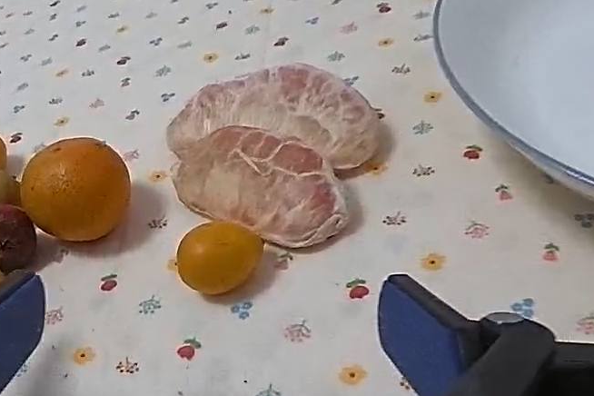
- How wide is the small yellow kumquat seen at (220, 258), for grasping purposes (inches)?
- Side to side, the width of the small yellow kumquat seen at (220, 258) is about 1.0 inches.
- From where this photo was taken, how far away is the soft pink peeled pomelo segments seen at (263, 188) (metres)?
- The soft pink peeled pomelo segments seen at (263, 188) sits 0.235 metres from the camera.
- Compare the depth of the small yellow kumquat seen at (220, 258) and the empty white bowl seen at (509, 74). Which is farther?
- Comparing the empty white bowl seen at (509, 74) and the small yellow kumquat seen at (220, 258), the more distant object is the empty white bowl.
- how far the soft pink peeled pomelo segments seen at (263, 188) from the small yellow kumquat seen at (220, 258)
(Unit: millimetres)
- The soft pink peeled pomelo segments seen at (263, 188) and the small yellow kumquat seen at (220, 258) are 34 millimetres apart.
